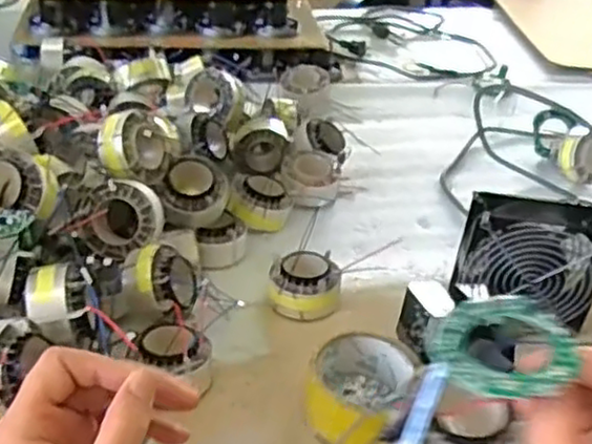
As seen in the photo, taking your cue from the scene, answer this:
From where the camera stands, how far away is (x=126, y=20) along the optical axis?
1.08 metres

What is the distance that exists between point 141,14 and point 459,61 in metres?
0.53

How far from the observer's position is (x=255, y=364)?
0.60 metres

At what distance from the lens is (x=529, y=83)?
3.988ft

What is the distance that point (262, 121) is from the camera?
2.853 feet

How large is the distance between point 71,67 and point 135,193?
39.2 cm

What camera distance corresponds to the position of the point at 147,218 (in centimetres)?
62.2

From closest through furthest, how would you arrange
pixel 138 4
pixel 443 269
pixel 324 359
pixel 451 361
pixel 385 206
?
pixel 451 361, pixel 324 359, pixel 443 269, pixel 385 206, pixel 138 4

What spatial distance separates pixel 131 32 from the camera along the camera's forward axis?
1.10 metres

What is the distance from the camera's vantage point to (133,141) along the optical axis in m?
0.65

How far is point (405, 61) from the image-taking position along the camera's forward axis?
122.8 centimetres

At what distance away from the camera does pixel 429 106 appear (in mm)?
1090

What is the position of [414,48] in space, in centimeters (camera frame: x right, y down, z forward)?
(20.6, -29.9, 129.1)

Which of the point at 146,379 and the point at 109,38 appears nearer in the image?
the point at 146,379

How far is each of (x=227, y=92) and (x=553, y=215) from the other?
0.40 m

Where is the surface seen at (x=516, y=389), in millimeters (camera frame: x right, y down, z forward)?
(95, 72, 305)

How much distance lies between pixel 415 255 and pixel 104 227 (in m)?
0.32

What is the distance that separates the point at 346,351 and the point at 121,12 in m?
0.69

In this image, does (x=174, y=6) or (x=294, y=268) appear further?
(x=174, y=6)

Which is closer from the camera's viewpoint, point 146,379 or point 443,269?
point 146,379

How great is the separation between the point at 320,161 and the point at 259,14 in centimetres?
39.4

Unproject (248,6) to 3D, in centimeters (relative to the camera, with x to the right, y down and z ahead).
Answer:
(-7.2, -32.3, 113.2)

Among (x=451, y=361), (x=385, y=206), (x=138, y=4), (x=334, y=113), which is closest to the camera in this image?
(x=451, y=361)
